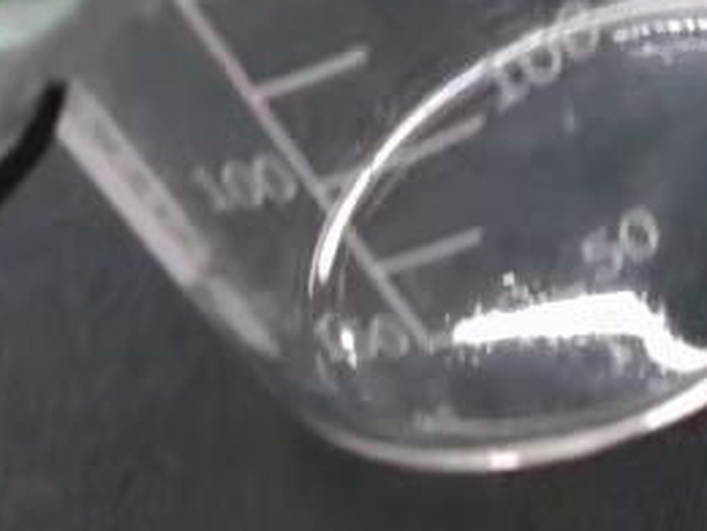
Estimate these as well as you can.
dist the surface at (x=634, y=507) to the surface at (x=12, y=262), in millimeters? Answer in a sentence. As the crow flies, the surface at (x=634, y=507) to the surface at (x=12, y=262) is 97 mm.
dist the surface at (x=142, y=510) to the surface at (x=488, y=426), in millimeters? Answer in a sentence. As the crow flies, the surface at (x=142, y=510) to the surface at (x=488, y=426) is 37 mm.
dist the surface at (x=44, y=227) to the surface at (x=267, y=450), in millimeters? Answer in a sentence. As the crow flies, the surface at (x=44, y=227) to the surface at (x=267, y=450) is 60 mm.
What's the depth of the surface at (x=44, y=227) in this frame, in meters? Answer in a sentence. Measured from the camera, the surface at (x=44, y=227) is 0.203 m away.
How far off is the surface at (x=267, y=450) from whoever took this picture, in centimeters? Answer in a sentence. The range from the camera to the surface at (x=267, y=450) is 15.6 cm.
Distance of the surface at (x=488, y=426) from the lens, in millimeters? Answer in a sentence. The surface at (x=488, y=426) appears at a camera distance of 142 mm.
